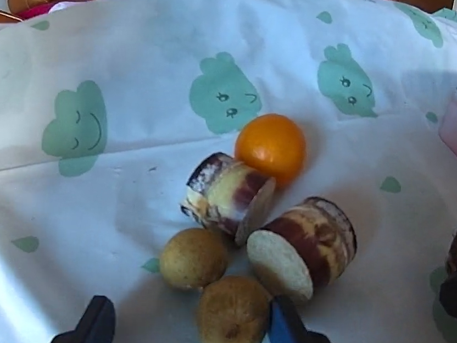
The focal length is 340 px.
distance from camera to the orange near (270, 143) (cm): 14.9
distance from camera to the small tan fruit near (194, 258) (cm): 12.0
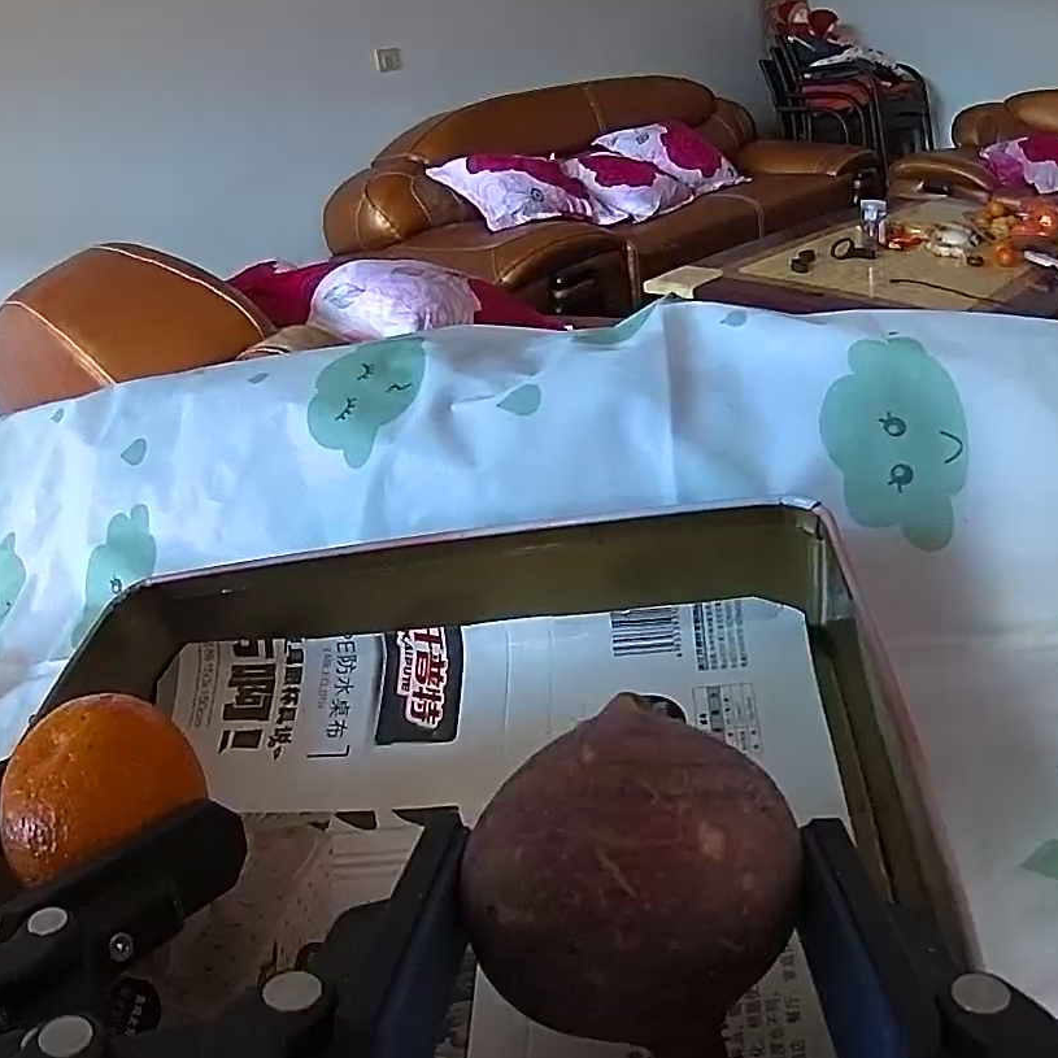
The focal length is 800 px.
distance from camera to the dark brown round fruit (cm): 9.0
distance from camera to the tangerine near (103, 766) (cm): 12.2
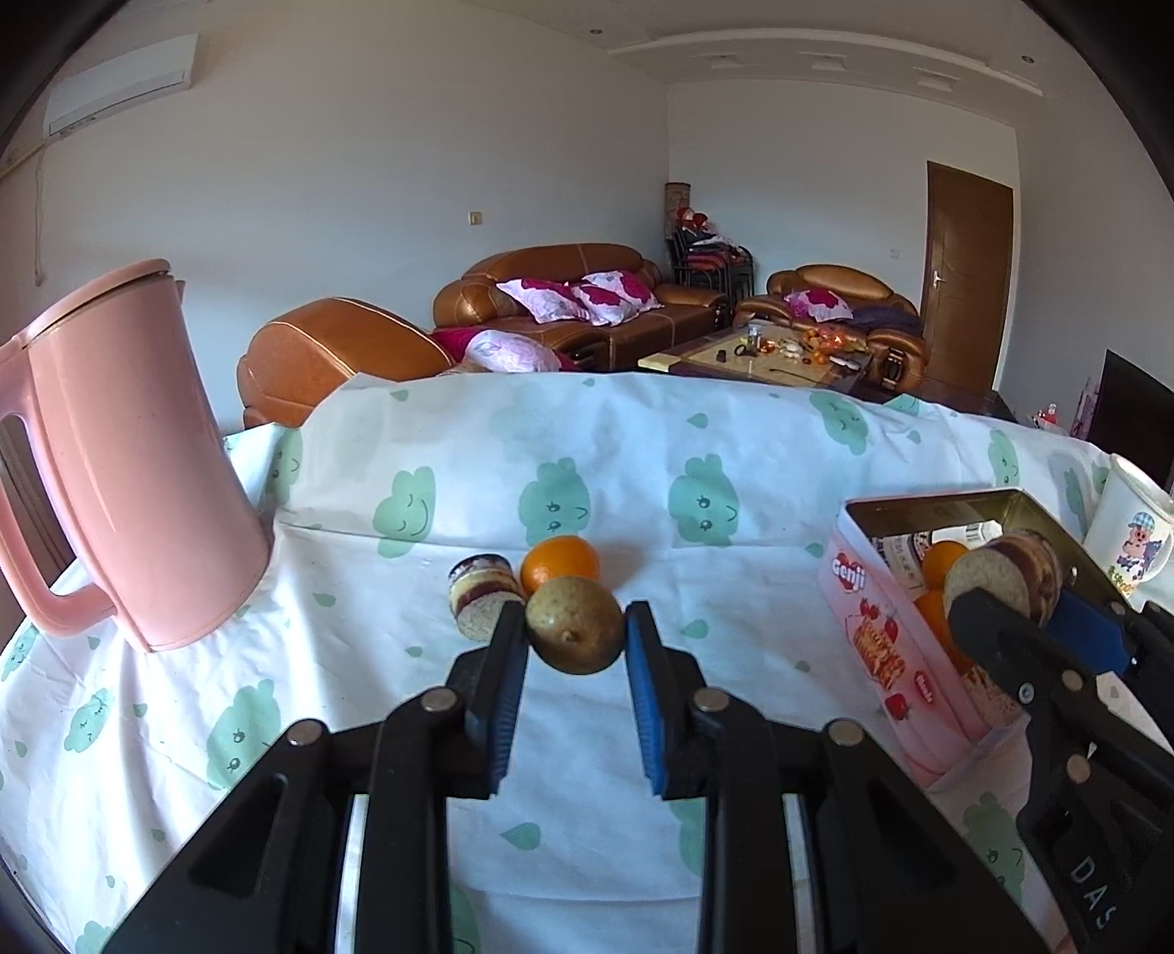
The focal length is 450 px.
distance from camera to the orange near (560, 555) (cm): 21.1
distance from camera to the small brown round fruit near (572, 617) (cm): 10.6
